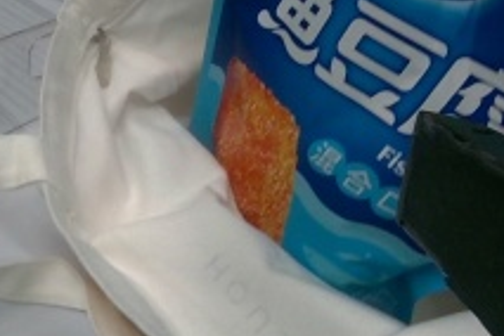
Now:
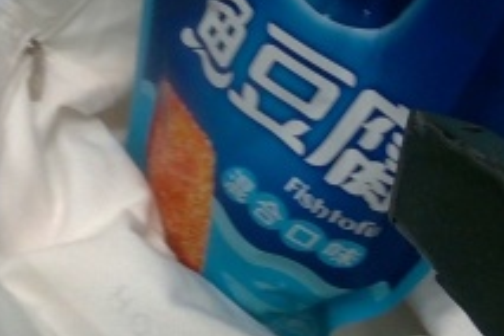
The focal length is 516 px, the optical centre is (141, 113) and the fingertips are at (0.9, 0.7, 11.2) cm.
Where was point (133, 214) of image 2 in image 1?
[214, 191]
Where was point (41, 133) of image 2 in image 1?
[112, 118]
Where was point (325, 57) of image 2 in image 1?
[417, 29]
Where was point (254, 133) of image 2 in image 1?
[341, 106]
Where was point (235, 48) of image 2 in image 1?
[320, 25]
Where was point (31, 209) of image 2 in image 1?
[110, 188]
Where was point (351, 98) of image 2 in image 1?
[444, 67]
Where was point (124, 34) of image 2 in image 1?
[184, 23]
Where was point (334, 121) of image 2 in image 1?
[428, 90]
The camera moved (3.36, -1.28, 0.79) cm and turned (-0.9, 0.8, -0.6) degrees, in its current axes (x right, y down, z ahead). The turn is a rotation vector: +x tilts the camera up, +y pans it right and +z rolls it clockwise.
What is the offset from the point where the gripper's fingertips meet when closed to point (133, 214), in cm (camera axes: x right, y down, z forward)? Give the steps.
In image 1: (214, 191)
Lens distortion: small
Corrected for the turn = (214, 191) rotated by (0.9, -0.8, 0.6) degrees = (206, 183)
Parallax in x = 206 - 133 = 73 px
Pixels from centre = 206 - 141 = 65 px
Depth = (focal length · move right - pixels from centre · move ahead) / parallax = (516 · 3.36 - 65 · 0.79) / 73 = (1733.76 - 51.35) / 73 = 1682.41 / 73 = 23.0 cm
Right of the camera = (x - centre x) · depth / focal length = (133 - 141) · 23.0 / 516 = -0.4 cm
Down from the camera = (y - centre y) · depth / focal length = (214 - 113) · 23.0 / 516 = 4.5 cm
From the fingertips = (right, down, depth) - fingertips = (-0.4, 4.5, 23.0) - (0.9, 0.7, 11.2) = (-1.3, 3.8, 11.8) cm
Is that point where the fingertips would close? no
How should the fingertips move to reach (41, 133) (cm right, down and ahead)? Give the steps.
In image 1: (112, 118)
Lens distortion: small
Corrected for the turn = (112, 118) rotated by (0.9, -0.8, 0.6) degrees = (105, 110)
Parallax in x = 105 - 41 = 64 px
Pixels from centre = 105 - 141 = -36 px
Depth = (focal length · move right - pixels from centre · move ahead) / parallax = (516 · 3.36 - (-36) · 0.79) / 64 = (1733.76 - (-28.44)) / 64 = 1762.2 / 64 = 27.5 cm
Right of the camera = (x - centre x) · depth / focal length = (41 - 141) · 27.5 / 516 = -5.3 cm
Down from the camera = (y - centre y) · depth / focal length = (133 - 113) · 27.5 / 516 = 1.1 cm
From the fingertips = (right, down, depth) - fingertips = (-5.3, 1.1, 27.5) - (0.9, 0.7, 11.2) = (-6.2, 0.4, 16.3) cm
Is that point where the fingertips would close? no
